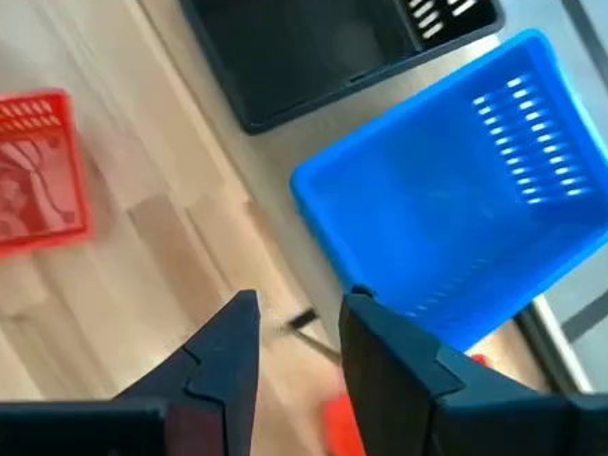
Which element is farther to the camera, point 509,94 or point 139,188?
point 139,188

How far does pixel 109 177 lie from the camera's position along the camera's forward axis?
367 mm

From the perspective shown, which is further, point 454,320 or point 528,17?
point 528,17

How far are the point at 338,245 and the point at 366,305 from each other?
0.11 m

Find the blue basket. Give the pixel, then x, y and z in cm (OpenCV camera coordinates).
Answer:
(469, 237), at (10.3, 0.6, 29.4)

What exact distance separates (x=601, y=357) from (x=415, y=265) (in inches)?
63.15

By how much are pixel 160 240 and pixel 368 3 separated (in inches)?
9.53

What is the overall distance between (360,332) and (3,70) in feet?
1.29

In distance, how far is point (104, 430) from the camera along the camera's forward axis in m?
0.03

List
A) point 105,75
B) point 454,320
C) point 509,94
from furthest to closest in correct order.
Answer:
1. point 105,75
2. point 509,94
3. point 454,320

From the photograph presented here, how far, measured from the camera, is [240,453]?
0.07 m

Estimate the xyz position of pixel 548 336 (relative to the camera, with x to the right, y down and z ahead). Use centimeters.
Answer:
(24.4, 11.0, 47.5)

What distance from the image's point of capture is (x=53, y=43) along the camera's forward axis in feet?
1.17

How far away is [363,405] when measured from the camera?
89 millimetres

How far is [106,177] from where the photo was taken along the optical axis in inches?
14.41

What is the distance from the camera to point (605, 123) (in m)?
1.61

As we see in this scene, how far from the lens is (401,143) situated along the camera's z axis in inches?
11.20

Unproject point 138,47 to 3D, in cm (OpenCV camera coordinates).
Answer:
(-14.5, -15.8, 37.8)
